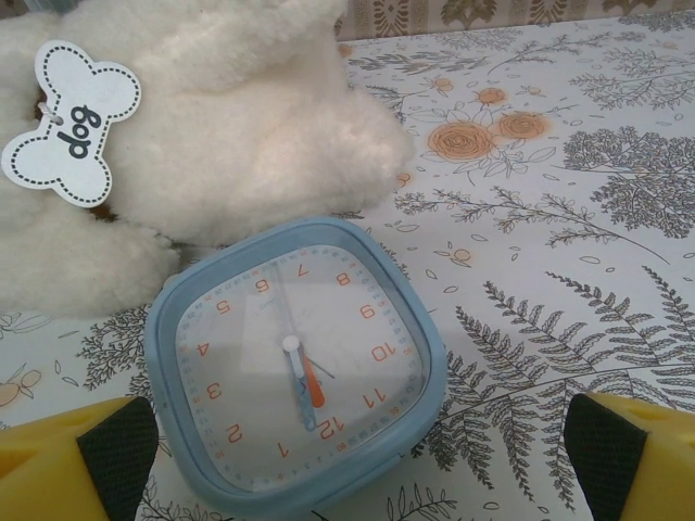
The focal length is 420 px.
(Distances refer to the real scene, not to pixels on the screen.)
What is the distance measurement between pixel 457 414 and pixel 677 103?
0.25m

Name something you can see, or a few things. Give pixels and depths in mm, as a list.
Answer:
- blue clock (294, 364): 143 mm
- plush dog (196, 129): 159 mm

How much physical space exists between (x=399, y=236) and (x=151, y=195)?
11.7 cm

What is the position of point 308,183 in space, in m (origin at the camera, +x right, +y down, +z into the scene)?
(-0.017, -0.032, 0.173)

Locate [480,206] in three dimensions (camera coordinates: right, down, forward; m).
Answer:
(0.069, -0.029, 0.226)

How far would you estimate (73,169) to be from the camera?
15.1 centimetres

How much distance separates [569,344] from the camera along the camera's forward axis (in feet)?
0.56

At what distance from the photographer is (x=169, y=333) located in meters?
0.15

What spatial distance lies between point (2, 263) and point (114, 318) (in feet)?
0.17

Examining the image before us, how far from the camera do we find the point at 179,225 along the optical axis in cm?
17.7

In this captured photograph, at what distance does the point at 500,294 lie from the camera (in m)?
0.19

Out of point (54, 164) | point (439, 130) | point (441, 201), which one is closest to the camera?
point (54, 164)

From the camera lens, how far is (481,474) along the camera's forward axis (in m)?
0.15

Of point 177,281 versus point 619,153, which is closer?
point 177,281

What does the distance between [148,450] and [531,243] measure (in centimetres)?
18.3

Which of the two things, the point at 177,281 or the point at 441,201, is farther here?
the point at 441,201

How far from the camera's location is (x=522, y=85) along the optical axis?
0.972 feet

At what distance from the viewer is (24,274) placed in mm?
170
